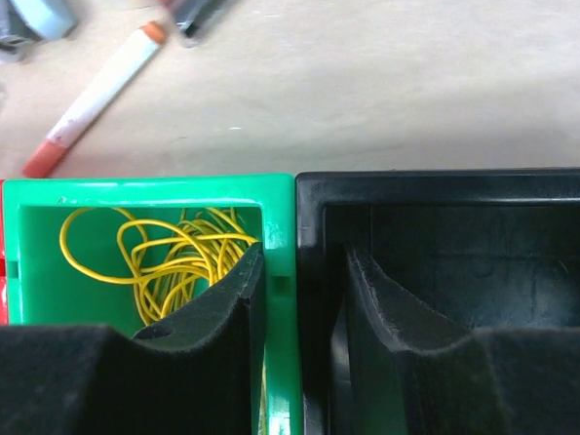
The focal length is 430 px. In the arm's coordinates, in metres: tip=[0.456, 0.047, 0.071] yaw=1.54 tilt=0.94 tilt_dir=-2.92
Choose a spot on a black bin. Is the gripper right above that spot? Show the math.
Black bin: pixel (525, 249)
Where the gripper would land: (306, 250)
Offset right in the image ≈ 0.079 m
Offset up in the image ≈ -0.003 m
Image right, in the arm's axes = (cos(yaw), sin(yaw)) = (cos(1.54), sin(1.54)) = (0.031, 1.000)
Image up, in the arm's axes = (-sin(yaw), cos(yaw)) = (-1.000, 0.031)
Move = offset right · image right + offset up · image up = 0.079 · (0.031, 1.000) + (-0.003) · (-1.000, 0.031) = (0.005, 0.079) m
Target = tip + move = (0.456, 0.047) + (0.005, 0.079) = (0.461, 0.126) m
Length of the move = √(0.005² + 0.079²) = 0.079 m
Lined up (within 0.02 m)? 0.079 ≥ 0.02, so no
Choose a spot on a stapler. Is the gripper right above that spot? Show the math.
Stapler: pixel (18, 15)
Where the gripper would land: (306, 250)
Offset right in the image ≈ -0.188 m
Offset up in the image ≈ 0.125 m
Image right, in the arm's axes = (cos(yaw), sin(yaw)) = (cos(1.54), sin(1.54)) = (0.031, 1.000)
Image up, in the arm's axes = (-sin(yaw), cos(yaw)) = (-1.000, 0.031)
Move = offset right · image right + offset up · image up = -0.188 · (0.031, 1.000) + 0.125 · (-1.000, 0.031) = (-0.131, -0.184) m
Target = tip + move = (0.456, 0.047) + (-0.131, -0.184) = (0.325, -0.137) m
Length of the move = √((-0.131)² + (-0.184)²) = 0.226 m
Lined up (within 0.02 m)? 0.226 ≥ 0.02, so no
